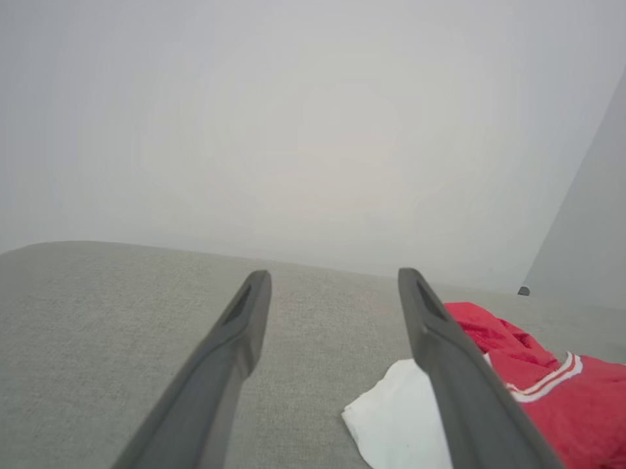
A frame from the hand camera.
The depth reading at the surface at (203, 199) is 57.8 centimetres.
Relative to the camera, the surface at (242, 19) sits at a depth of 45.2 centimetres.
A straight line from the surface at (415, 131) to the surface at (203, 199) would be 39.1 centimetres long.
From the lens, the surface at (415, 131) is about 53.5 centimetres away.
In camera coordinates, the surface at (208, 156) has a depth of 54.3 centimetres.
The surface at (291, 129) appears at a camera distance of 52.7 centimetres.
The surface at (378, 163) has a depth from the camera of 55.9 centimetres.
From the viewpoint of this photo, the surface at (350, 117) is 52.1 centimetres away.
